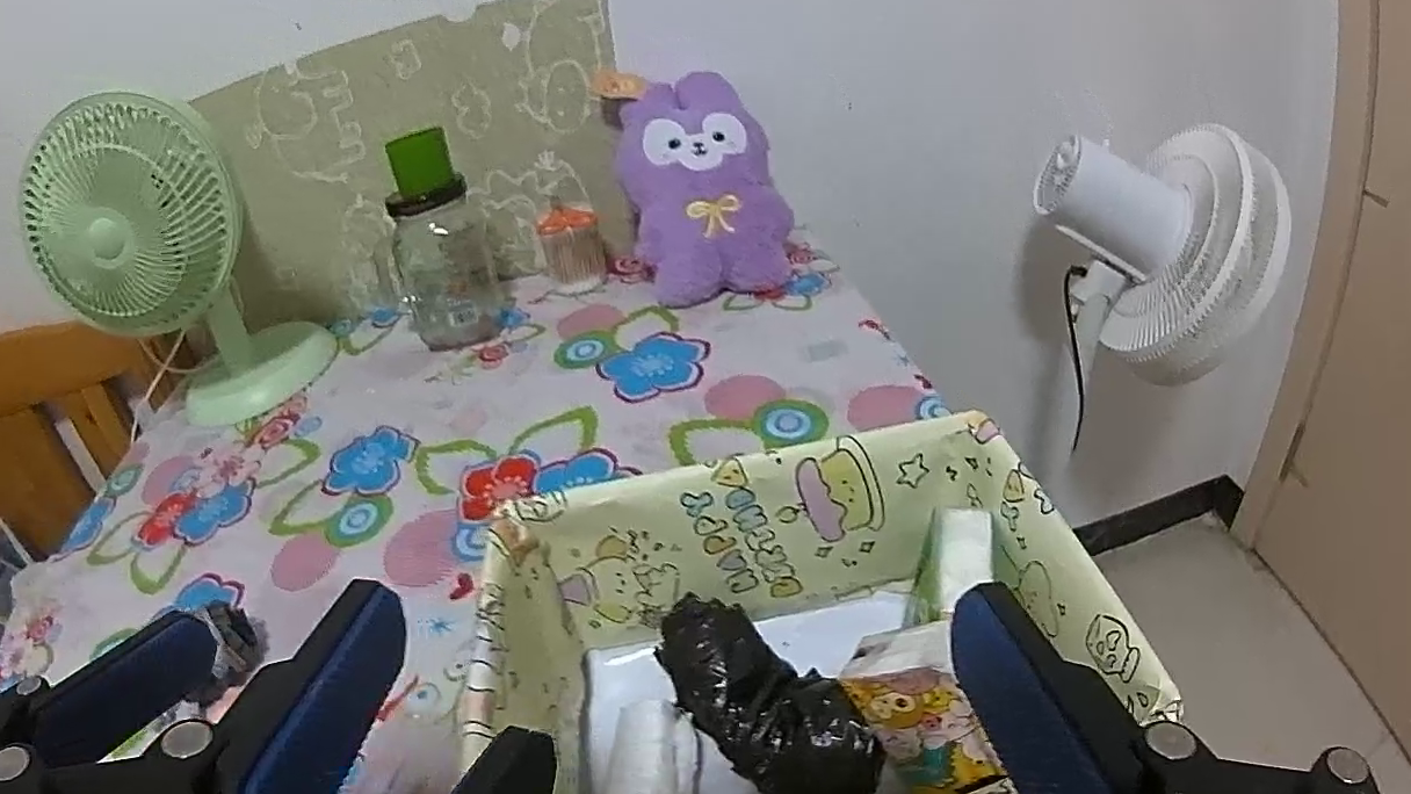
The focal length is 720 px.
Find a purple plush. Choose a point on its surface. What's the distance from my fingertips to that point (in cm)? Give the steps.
Where the fingertips would meet: at (682, 589), depth ≈ 12.9 cm
Purple plush: at (692, 153), depth ≈ 58.5 cm
Ahead = object depth − fingertip depth = 58.5 − 12.9 = 45.6 cm
Right of the fingertips ≈ 1.2 cm
Down from the fingertips ≈ -23.9 cm
Total distance = √(ahead² + right² + down²) = √(45.6² + 1.2² + (-23.9)²) = 51.5 cm
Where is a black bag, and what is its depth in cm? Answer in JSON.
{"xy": [788, 730], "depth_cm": 22.8}
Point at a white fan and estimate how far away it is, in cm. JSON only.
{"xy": [1188, 232], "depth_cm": 55.6}
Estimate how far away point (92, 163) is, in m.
0.39
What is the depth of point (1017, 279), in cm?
80.2
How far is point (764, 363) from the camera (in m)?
0.51
